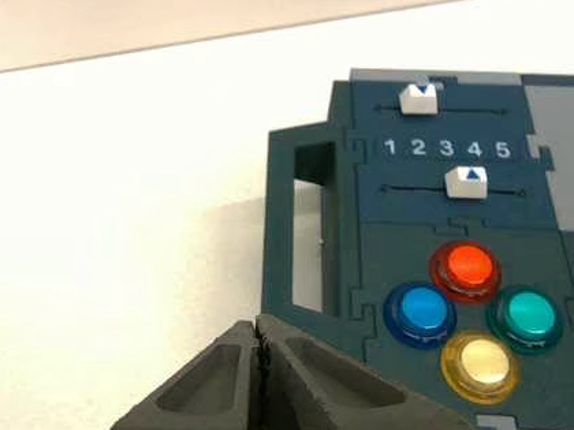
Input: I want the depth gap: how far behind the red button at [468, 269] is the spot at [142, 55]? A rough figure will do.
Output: Approx. 8 in.
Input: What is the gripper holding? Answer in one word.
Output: Nothing
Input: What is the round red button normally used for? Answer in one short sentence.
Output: It is pressed to trigger an action or send a signal.
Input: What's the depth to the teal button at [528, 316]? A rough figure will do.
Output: Approx. 11 in.
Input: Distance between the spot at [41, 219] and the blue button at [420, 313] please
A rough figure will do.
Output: Approx. 10 in.
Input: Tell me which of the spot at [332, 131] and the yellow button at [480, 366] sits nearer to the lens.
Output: The yellow button at [480, 366].
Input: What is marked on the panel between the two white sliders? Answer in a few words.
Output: The numbers 1 to 5
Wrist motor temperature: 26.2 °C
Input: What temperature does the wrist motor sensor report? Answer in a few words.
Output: 26.2 °C
